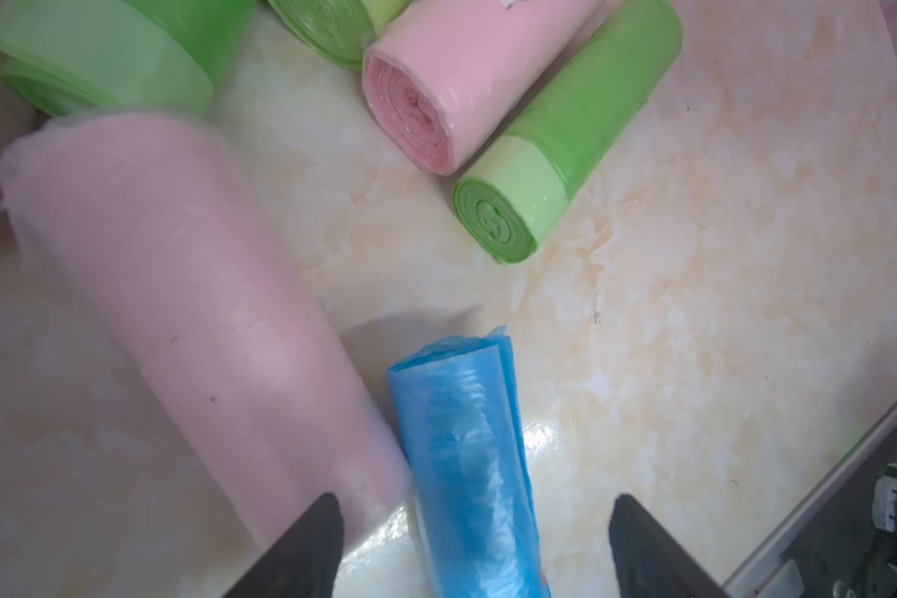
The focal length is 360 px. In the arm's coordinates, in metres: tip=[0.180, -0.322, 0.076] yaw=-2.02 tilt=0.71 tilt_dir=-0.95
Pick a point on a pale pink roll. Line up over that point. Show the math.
Pale pink roll: at (130, 197)
Going straight down, the gripper lands at: (446, 483)
Offset right in the picture ≈ -0.087 m
Offset up in the picture ≈ 0.077 m
Picture right, in the arm's axes = (cos(yaw), sin(yaw)) = (cos(-2.02), sin(-2.02)) = (-0.434, -0.901)
Picture up, in the arm's axes = (-sin(yaw), cos(yaw)) = (0.901, -0.434)
Move = offset right × picture right + offset up × picture up = -0.087 × (-0.434, -0.901) + 0.077 × (0.901, -0.434) = (0.107, 0.045) m
Goal = tip + move = (0.180, -0.322) + (0.107, 0.045) = (0.287, -0.277) m
Distance to move = √(0.107² + 0.045²) = 0.116 m
Lined up to begin with (within 0.02 m)? 0.116 ≥ 0.02, so no
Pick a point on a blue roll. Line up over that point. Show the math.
Blue roll: at (452, 385)
Going straight down, the gripper lands at: (446, 483)
Offset right in the picture ≈ 0.000 m
Offset up in the picture ≈ 0.029 m
Picture right, in the arm's axes = (cos(yaw), sin(yaw)) = (cos(-2.02), sin(-2.02)) = (-0.434, -0.901)
Picture up, in the arm's axes = (-sin(yaw), cos(yaw)) = (0.901, -0.434)
Move = offset right × picture right + offset up × picture up = 0.000 × (-0.434, -0.901) + 0.029 × (0.901, -0.434) = (0.026, -0.013) m
Goal = tip + move = (0.180, -0.322) + (0.026, -0.013) = (0.206, -0.335) m
Distance to move = √(0.026² + (-0.013)²) = 0.029 m
Lined up to begin with (within 0.02 m)? 0.029 ≥ 0.02, so no
